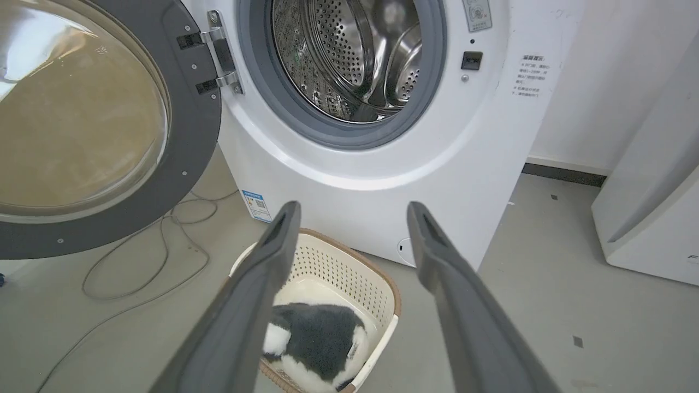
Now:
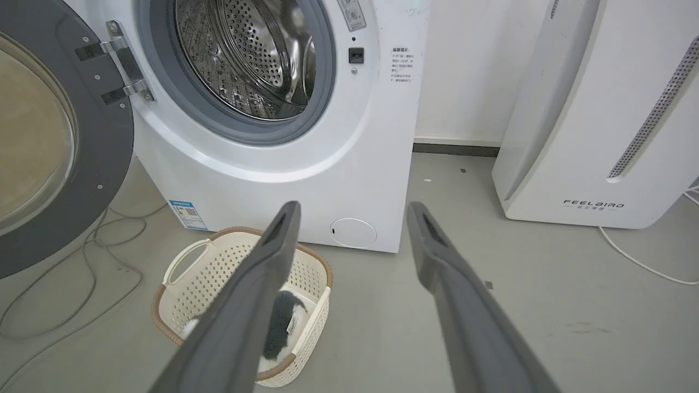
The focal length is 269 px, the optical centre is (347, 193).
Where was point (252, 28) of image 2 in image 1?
[340, 24]
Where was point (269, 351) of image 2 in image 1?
[325, 372]
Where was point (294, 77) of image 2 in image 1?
[375, 77]
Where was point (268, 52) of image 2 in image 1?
[353, 49]
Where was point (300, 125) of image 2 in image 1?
[389, 132]
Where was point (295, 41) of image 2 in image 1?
[383, 39]
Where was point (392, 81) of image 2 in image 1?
[513, 94]
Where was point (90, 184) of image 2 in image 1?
[176, 170]
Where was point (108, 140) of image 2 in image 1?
[197, 130]
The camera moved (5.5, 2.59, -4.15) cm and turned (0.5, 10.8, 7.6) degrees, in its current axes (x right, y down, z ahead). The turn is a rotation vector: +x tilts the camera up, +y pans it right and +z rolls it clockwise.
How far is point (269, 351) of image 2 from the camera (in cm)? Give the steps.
Same point in image 1: (325, 372)
Lens distortion: small
With the camera's turn undone = (325, 372) rotated by (-0.5, -10.8, -7.6) degrees = (298, 385)
Shift in y = 385 - 351 = 34 px
Pixels from centre = 385 - 193 = 192 px
Depth = (focal length * move down - pixels from centre * move ahead) / shift = (269 * 2.59 - 192 * (-4.15)) / 34 = (696.71 - (-796.8)) / 34 = 1493.51 / 34 = 43.9 cm
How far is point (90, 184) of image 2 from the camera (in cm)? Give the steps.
Same point in image 1: (176, 170)
Lens distortion: too large to triangulate
Depth ~ 45.9 cm
